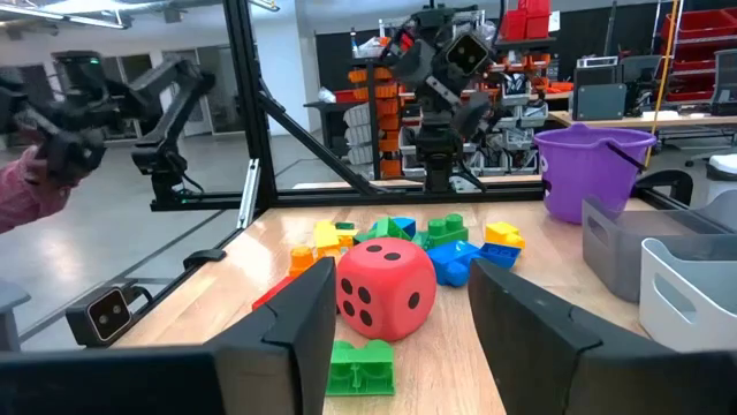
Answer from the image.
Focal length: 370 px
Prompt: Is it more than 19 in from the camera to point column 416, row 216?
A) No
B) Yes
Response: B

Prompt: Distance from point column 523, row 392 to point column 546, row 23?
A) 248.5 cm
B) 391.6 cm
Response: A

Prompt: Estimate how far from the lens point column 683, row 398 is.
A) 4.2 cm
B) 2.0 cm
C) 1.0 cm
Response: A

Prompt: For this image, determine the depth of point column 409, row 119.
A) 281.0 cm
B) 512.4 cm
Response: A

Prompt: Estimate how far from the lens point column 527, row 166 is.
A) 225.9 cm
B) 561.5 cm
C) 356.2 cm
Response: A

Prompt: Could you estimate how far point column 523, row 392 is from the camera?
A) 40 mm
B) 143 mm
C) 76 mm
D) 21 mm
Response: C

